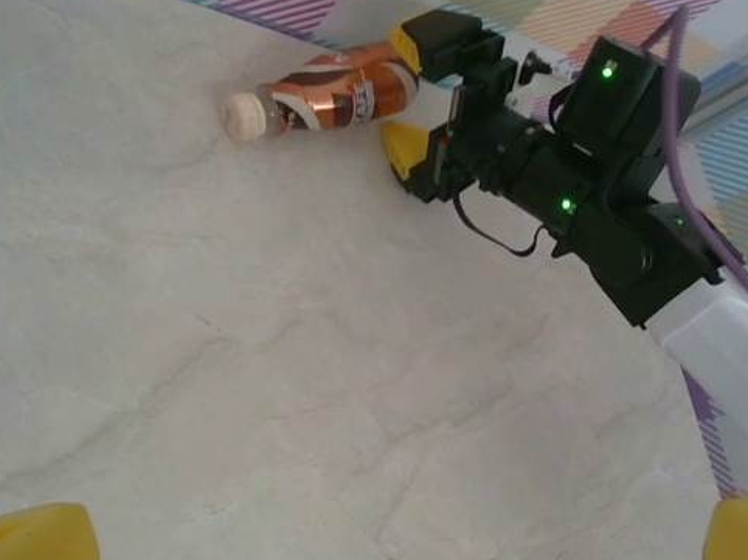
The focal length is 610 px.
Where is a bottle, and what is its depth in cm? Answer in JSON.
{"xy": [360, 84], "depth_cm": 46.2}
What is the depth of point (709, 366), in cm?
35.6
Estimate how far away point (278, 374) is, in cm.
40.3
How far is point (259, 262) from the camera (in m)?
0.422
